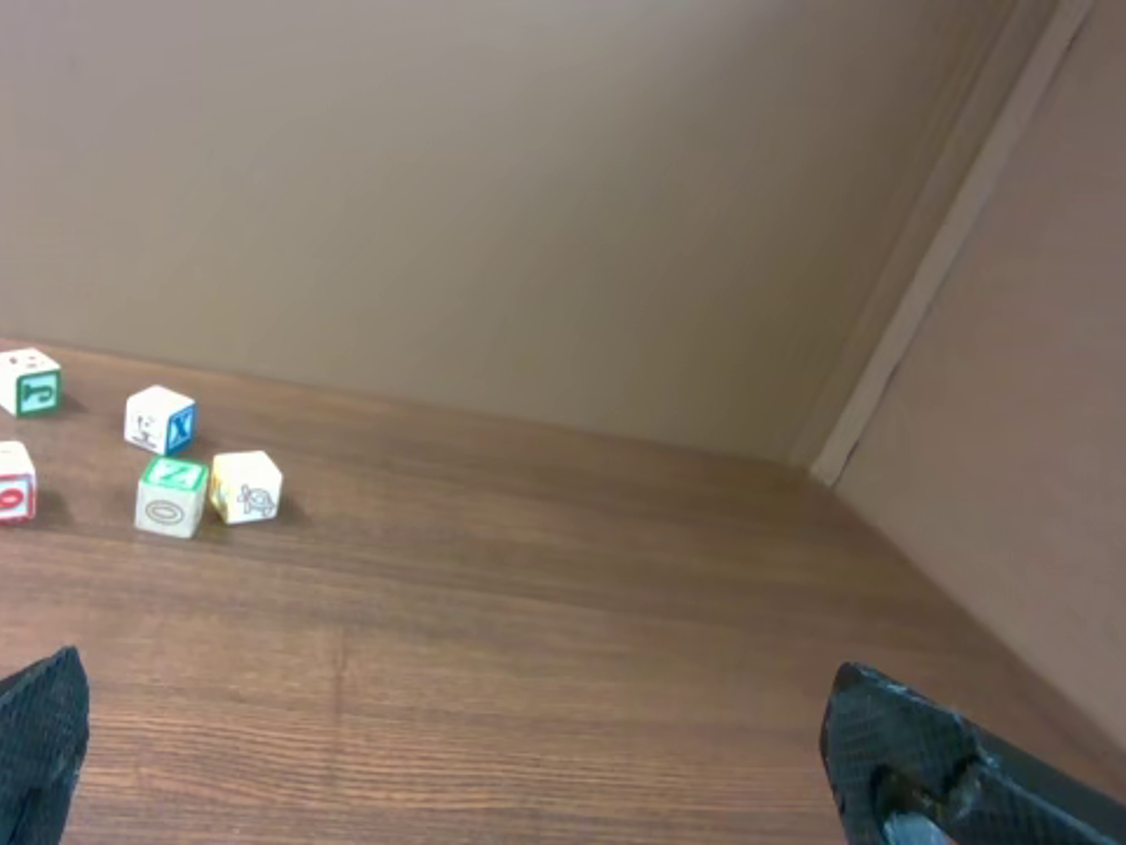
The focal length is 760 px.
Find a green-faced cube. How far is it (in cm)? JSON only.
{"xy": [174, 480], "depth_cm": 40.3}
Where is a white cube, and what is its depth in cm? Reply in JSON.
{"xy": [247, 477], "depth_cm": 42.8}
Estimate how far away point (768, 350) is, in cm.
69.1
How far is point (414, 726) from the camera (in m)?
0.335
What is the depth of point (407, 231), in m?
0.590
